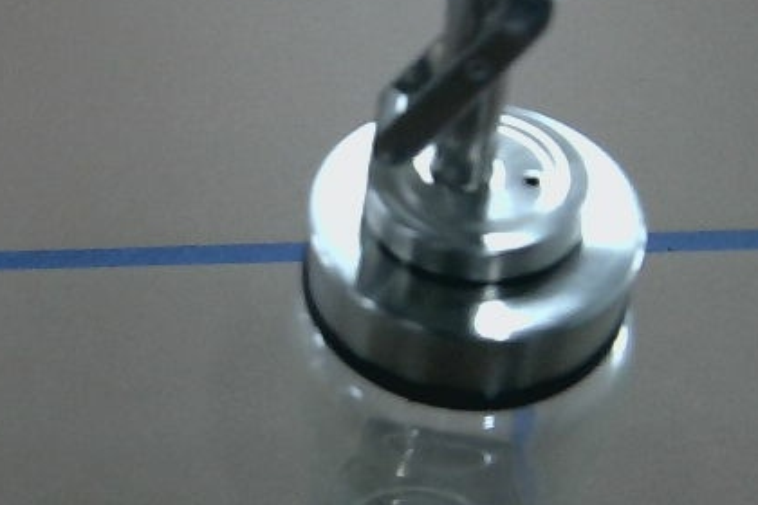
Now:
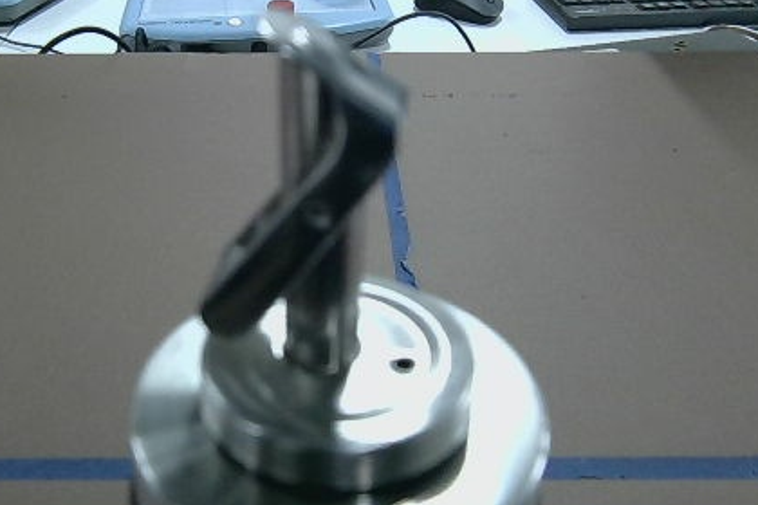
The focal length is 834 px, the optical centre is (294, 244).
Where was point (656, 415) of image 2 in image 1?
[704, 192]
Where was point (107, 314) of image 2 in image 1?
[183, 112]
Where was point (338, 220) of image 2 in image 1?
[496, 74]
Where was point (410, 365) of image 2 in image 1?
[536, 182]
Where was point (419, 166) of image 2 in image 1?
out of view
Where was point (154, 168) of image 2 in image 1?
out of view
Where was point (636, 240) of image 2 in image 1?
[697, 18]
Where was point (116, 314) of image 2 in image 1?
[191, 112]
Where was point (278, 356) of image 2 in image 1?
[427, 176]
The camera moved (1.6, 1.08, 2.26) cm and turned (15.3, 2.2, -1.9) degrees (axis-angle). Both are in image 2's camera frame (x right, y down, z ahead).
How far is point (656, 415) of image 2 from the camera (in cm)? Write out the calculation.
Same point in image 1: (704, 192)
Lens distortion: small
Corrected for the turn = (704, 192) rotated by (-15.3, -2.2, 1.9) degrees = (671, 429)
Shift in x = 671 − 656 = 15 px
Pixels from centre = 671 − 294 = 377 px
Depth = (focal length × move right − pixels from centre × move ahead) / shift = (834 × 1.6 − 377 × 2.26) / 15 = (1334.4 − 852.02) / 15 = 482.38 / 15 = 32.2 cm
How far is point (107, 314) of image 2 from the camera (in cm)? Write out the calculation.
Same point in image 1: (183, 112)
Lens distortion: small
Corrected for the turn = (183, 112) rotated by (-15.3, -2.2, 1.9) degrees = (152, 332)
Shift in x = 152 − 107 = 45 px
Pixels from centre = 152 − 294 = -142 px
Depth = (focal length × move right − pixels from centre × move ahead) / shift = (834 × 1.6 − (-142) × 2.26) / 45 = (1334.4 − (-320.92)) / 45 = 1655.32 / 45 = 36.8 cm
